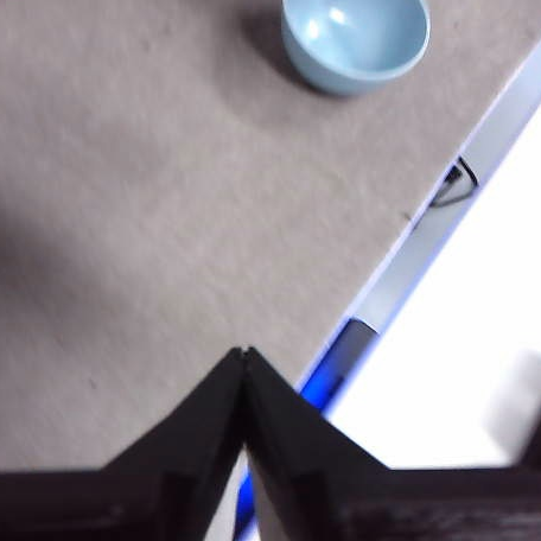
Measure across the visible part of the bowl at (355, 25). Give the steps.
Physical size ≈ 11.6 cm
Opposite edges: (281, 33), (428, 33)
Size in the image = 428 − 281 = 147 px
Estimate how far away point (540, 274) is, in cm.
44.3
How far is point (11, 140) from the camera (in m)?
0.395
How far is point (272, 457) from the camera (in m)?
0.086
